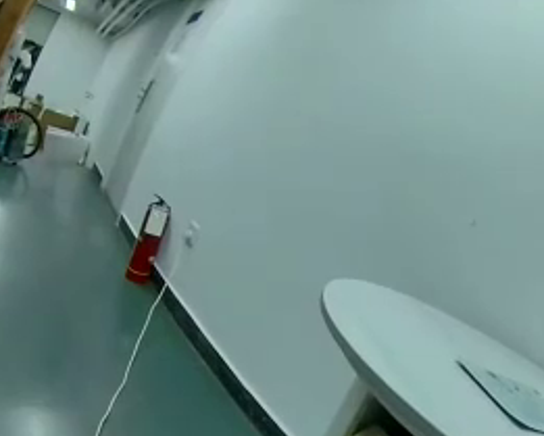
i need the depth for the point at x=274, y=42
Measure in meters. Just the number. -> 1.633
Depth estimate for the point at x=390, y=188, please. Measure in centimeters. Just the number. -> 86.6
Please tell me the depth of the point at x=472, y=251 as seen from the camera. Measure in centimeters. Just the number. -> 63.9
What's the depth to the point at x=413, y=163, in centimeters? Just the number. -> 83.7
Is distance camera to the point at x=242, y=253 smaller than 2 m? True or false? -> true
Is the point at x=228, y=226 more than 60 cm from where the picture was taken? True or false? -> true
